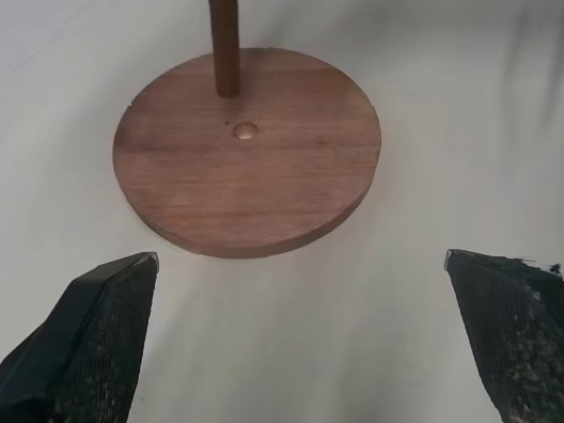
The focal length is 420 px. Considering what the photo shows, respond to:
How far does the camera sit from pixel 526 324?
72 mm

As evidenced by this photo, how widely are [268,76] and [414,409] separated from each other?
18.9 centimetres

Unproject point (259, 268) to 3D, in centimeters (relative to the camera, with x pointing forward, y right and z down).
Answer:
(19.8, -1.1, 2.7)

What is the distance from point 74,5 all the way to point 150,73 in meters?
0.12

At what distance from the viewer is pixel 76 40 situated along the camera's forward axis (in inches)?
11.95

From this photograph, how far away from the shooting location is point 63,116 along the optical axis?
0.26 meters

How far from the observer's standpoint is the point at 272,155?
21.8cm

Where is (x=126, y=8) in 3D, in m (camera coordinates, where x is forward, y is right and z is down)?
(0.325, -0.120, -0.157)

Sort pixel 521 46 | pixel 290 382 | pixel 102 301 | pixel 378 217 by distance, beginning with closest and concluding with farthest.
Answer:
pixel 102 301 < pixel 290 382 < pixel 378 217 < pixel 521 46

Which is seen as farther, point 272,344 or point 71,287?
point 272,344

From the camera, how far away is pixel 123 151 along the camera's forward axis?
224mm

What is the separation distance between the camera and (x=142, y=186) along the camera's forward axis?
0.21 meters

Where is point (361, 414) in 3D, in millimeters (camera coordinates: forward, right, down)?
(162, 31, 79)

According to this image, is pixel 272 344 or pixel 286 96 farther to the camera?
pixel 286 96

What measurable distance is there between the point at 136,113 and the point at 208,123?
0.04m

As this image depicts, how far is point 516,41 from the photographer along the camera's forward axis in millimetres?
279

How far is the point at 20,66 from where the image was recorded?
0.29 meters

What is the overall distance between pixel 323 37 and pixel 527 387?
261 millimetres

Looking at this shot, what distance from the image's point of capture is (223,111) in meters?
0.24

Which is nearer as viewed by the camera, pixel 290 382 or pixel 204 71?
pixel 290 382

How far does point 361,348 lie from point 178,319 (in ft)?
0.26

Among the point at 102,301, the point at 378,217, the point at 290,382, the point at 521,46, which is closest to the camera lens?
the point at 102,301

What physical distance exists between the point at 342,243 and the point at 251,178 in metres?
0.05
